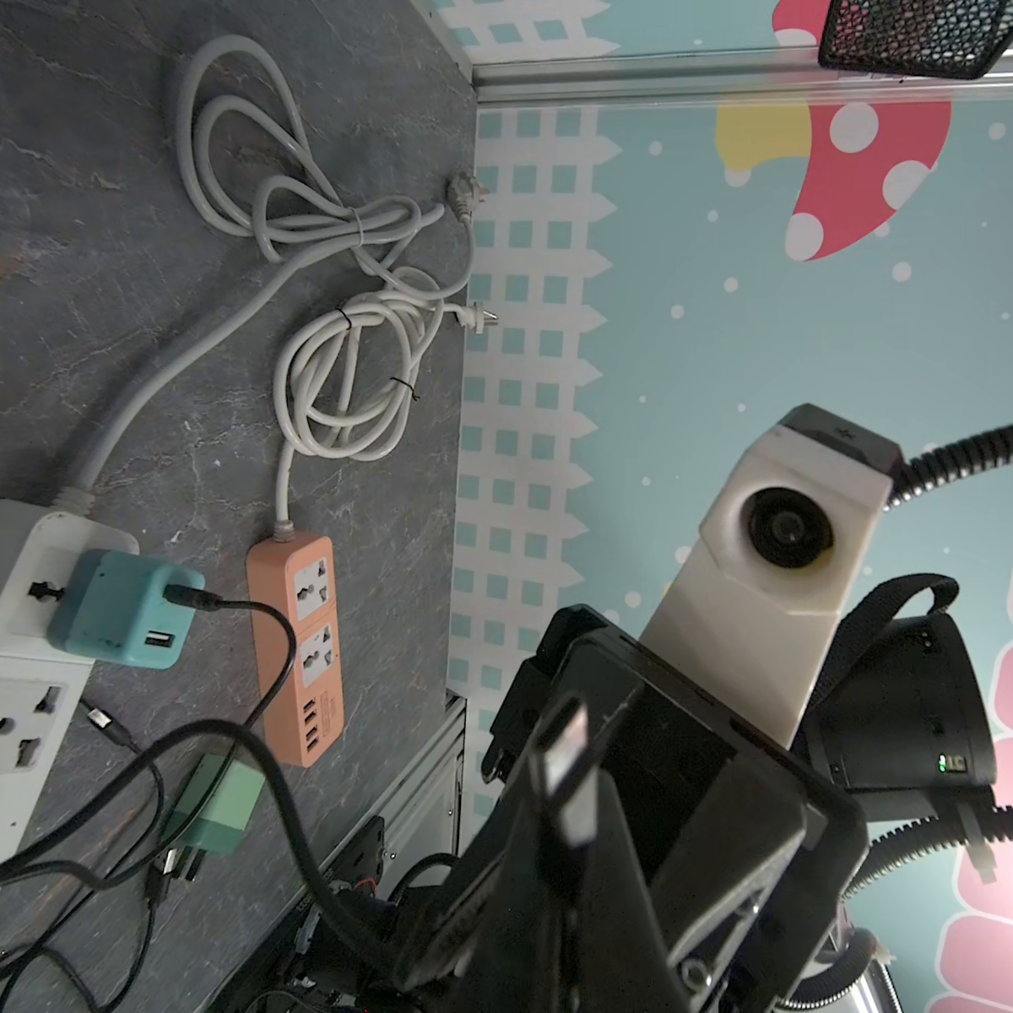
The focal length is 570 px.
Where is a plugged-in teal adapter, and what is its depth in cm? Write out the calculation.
Location: (115, 620)
Edge pixels: (65, 590), (188, 629)
Apparent size = sqrt((188 - 65)^2 + (629 - 590)^2) = 129 px
True size: about 5.3 cm
Distance = focal length * true size / apparent size = 570 * 5.3 / 129 = 23.4 cm
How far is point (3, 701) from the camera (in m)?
0.222
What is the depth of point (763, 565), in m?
0.147
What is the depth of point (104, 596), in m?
0.232
